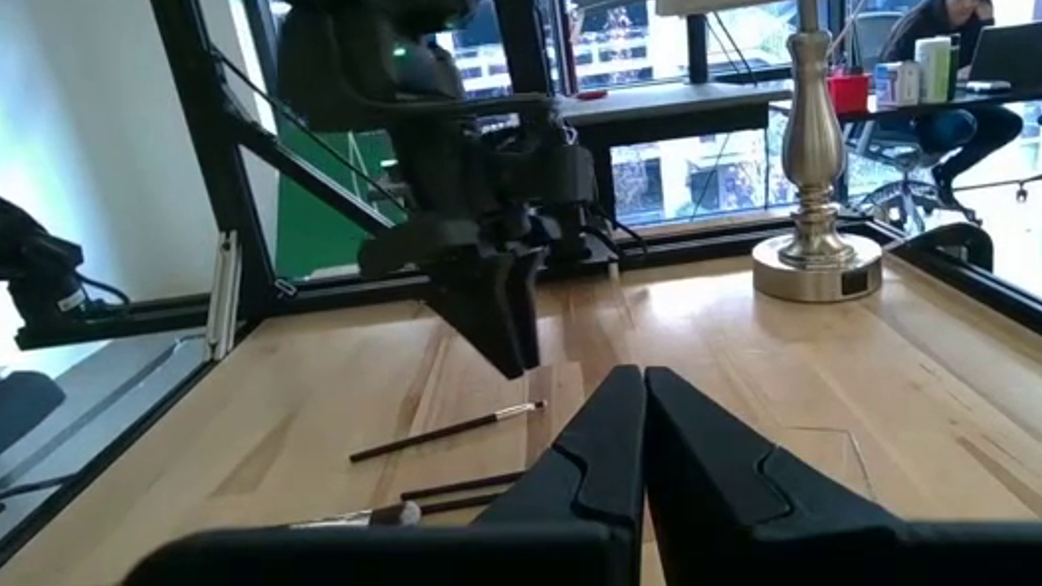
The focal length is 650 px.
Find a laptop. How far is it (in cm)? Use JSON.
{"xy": [1021, 50], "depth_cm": 258.6}
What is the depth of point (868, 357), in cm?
50.7
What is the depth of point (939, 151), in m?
3.209
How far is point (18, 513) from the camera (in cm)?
41.2
